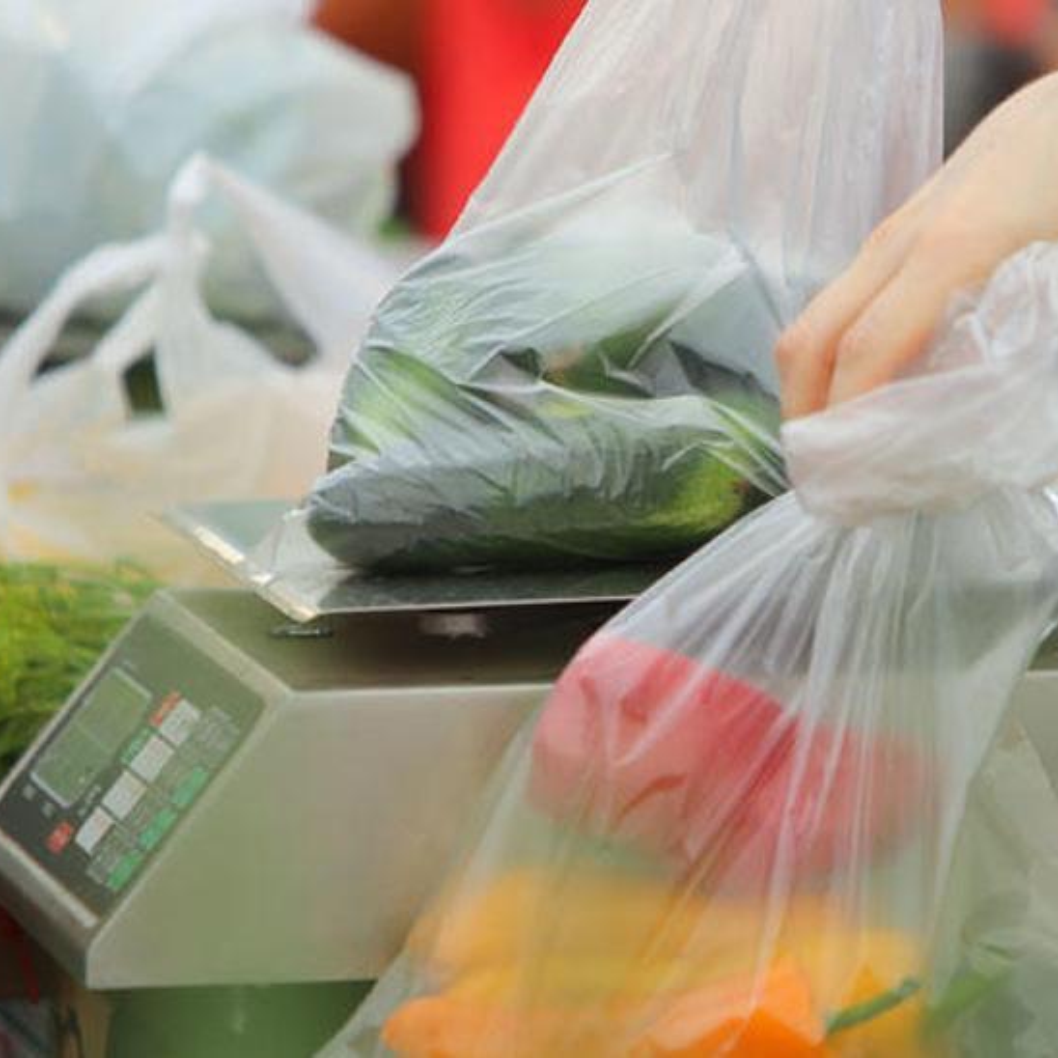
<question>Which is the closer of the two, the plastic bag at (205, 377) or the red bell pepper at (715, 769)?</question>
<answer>the red bell pepper</answer>
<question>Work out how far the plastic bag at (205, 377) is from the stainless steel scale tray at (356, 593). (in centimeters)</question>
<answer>51.7 centimeters</answer>
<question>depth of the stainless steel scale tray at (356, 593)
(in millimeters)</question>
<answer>1320 millimeters</answer>
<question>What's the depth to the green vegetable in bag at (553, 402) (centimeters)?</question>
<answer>132.5 centimeters</answer>
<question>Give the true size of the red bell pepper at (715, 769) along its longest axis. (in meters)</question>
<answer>0.107 meters</answer>
